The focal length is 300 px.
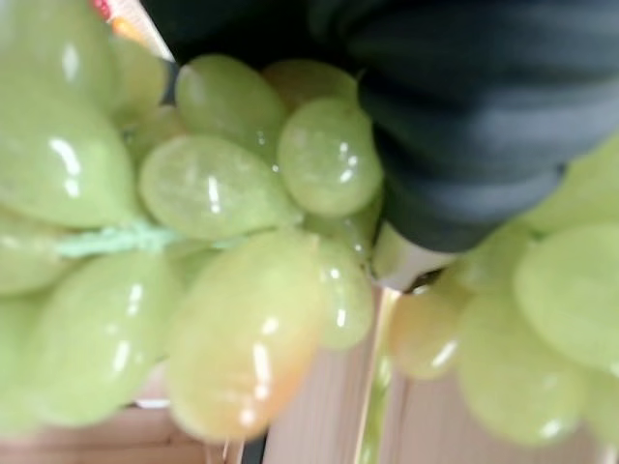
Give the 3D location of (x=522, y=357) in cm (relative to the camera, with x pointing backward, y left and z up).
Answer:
(-7.4, -5.0, -2.6)

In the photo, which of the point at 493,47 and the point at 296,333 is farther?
the point at 296,333

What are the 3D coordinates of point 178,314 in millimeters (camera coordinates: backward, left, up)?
(-71, 32, -15)

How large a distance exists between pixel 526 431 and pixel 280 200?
82 mm

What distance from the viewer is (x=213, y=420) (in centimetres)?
6.3

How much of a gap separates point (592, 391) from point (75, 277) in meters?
0.120

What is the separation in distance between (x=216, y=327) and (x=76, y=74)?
5.9 cm

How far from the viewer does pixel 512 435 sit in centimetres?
7.5

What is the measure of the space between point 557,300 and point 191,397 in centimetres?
8.3

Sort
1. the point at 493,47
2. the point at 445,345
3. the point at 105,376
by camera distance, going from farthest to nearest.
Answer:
the point at 445,345 > the point at 105,376 > the point at 493,47

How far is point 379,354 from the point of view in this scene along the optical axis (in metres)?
0.109

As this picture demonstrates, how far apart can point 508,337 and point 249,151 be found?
0.080m

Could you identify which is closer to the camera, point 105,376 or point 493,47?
point 493,47

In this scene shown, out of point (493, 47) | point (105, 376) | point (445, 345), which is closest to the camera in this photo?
point (493, 47)

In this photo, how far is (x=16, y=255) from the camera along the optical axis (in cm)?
6.2

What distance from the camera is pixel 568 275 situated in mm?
67

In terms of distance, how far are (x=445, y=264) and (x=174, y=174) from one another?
0.230 feet

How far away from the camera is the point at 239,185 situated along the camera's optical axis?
0.229 feet

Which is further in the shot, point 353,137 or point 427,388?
point 427,388

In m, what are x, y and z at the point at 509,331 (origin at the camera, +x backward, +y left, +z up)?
(-0.077, -0.049, -0.021)

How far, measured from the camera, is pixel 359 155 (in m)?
0.069

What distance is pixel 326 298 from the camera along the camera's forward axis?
0.255ft

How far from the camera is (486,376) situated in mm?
78
